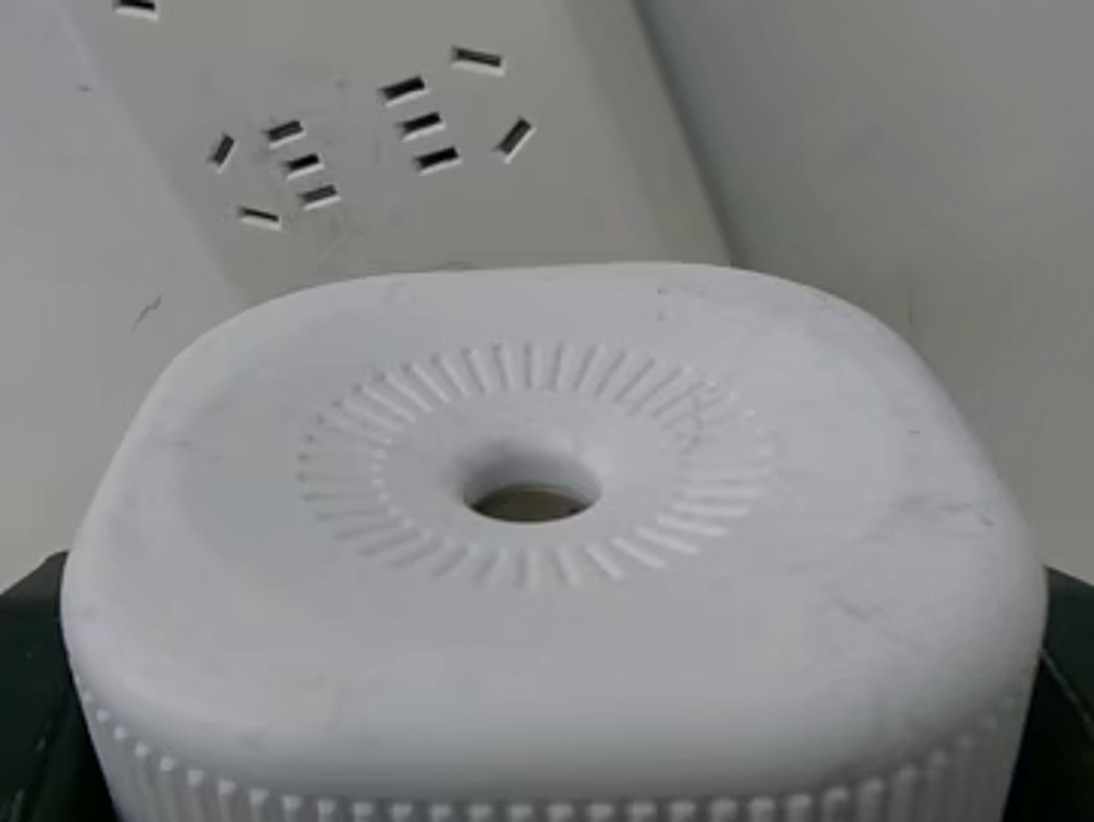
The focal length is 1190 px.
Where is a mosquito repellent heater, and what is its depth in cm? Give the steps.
Pixel: (553, 635)
Endpoints: (86, 711), (1022, 711)
Span in the image = 1022 - 86 = 936 px
Physical span ≈ 5.0 cm
Distance = focal length × physical span / span in the image = 1190 × 5.0 / 936 = 6.4 cm
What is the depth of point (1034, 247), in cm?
18.4
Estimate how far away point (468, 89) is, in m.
0.184
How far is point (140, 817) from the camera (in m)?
0.065
